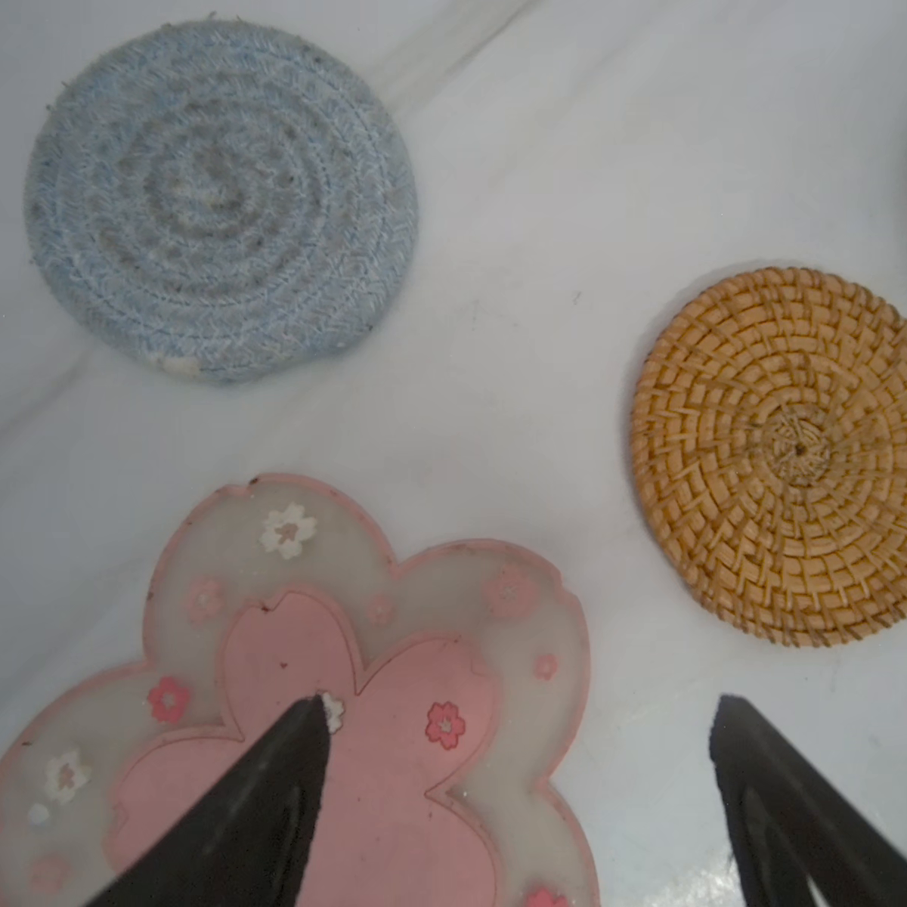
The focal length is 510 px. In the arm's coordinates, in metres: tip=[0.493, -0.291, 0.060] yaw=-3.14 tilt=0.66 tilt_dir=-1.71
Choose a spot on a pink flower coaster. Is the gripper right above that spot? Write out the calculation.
Pink flower coaster: pixel (400, 754)
Where the gripper would land: (506, 671)
Error right in the image ≈ -0.027 m
Error up in the image ≈ -0.018 m
Image right, in the arm's axes = (cos(yaw), sin(yaw)) = (cos(-3.14), sin(-3.14)) = (-1.000, -0.002)
Image up, in the arm's axes = (-sin(yaw), cos(yaw)) = (0.002, -1.000)
Move = error right × image right + error up × image up = -0.027 × (-1.000, -0.002) + (-0.018) × (0.002, -1.000) = (0.027, 0.018) m
Goal = tip + move = (0.493, -0.291) + (0.027, 0.018) = (0.520, -0.273) m
Distance to move = √(0.027² + 0.018²) = 0.032 m
Lined up (within 0.02 m)? 0.032 ≥ 0.02, so no
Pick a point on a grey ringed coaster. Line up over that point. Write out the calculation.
Grey ringed coaster: pixel (219, 213)
Where the gripper would land: (506, 671)
Error right in the image ≈ -0.086 m
Error up in the image ≈ 0.122 m
Image right, in the arm's axes = (cos(yaw), sin(yaw)) = (cos(-3.14), sin(-3.14)) = (-1.000, -0.002)
Image up, in the arm's axes = (-sin(yaw), cos(yaw)) = (0.002, -1.000)
Move = error right × image right + error up × image up = -0.086 × (-1.000, -0.002) + 0.122 × (0.002, -1.000) = (0.086, -0.122) m
Goal = tip + move = (0.493, -0.291) + (0.086, -0.122) = (0.579, -0.413) m
Distance to move = √(0.086² + (-0.122)²) = 0.149 m
Already lined up (within 0.02 m)? 0.149 ≥ 0.02, so no
